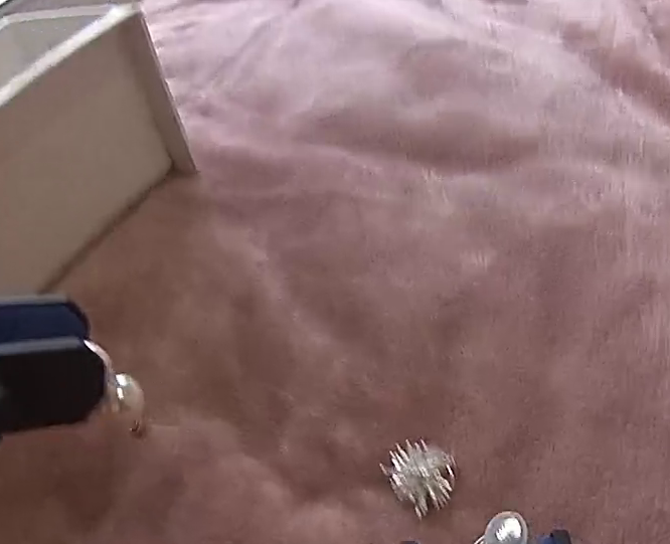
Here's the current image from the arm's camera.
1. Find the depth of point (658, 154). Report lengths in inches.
9.4 inches.
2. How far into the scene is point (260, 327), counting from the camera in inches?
8.8 inches.
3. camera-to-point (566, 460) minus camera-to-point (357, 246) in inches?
-3.5 inches.
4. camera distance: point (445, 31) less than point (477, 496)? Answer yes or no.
No.
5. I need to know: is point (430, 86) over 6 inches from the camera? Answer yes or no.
Yes.
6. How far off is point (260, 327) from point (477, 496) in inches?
4.0 inches.
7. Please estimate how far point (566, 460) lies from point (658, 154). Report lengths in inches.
6.1 inches.
